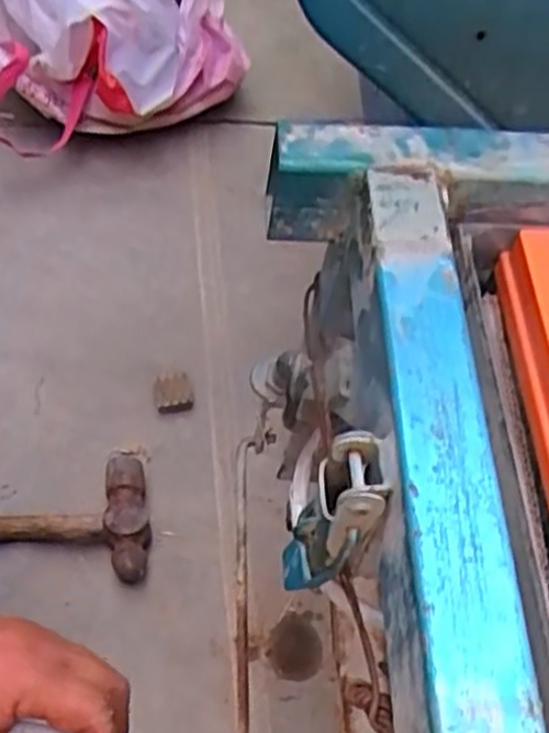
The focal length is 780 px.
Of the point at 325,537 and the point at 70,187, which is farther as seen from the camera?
the point at 70,187

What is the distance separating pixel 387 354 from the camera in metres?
0.277

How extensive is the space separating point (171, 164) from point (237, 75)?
140 mm

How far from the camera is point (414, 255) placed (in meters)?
0.305

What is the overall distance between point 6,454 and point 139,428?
14.1cm

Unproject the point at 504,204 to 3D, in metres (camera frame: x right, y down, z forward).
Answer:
(0.091, -0.063, 0.351)

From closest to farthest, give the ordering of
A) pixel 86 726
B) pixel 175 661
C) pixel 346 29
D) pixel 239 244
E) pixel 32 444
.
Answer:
pixel 86 726 → pixel 346 29 → pixel 175 661 → pixel 32 444 → pixel 239 244

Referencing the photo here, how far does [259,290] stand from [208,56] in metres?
0.342

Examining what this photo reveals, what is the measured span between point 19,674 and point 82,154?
0.878 metres

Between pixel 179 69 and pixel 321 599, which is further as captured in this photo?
pixel 179 69

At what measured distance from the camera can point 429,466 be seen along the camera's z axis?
0.247 meters

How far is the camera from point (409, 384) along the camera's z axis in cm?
26.8

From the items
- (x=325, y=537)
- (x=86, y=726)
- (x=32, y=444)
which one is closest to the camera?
(x=325, y=537)

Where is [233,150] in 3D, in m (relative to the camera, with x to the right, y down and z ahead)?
(-0.062, -0.281, 1.112)

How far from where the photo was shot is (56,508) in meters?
0.732

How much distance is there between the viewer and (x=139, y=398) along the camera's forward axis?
827mm

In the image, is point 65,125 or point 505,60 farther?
point 65,125

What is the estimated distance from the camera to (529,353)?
1.067ft

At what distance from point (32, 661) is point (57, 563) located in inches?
15.42

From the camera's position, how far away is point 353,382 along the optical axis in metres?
0.360

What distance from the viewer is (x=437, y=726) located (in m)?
0.197

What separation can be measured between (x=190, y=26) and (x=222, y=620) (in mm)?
756

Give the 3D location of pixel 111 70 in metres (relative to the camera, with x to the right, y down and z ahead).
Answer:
(-0.198, -0.343, 0.974)
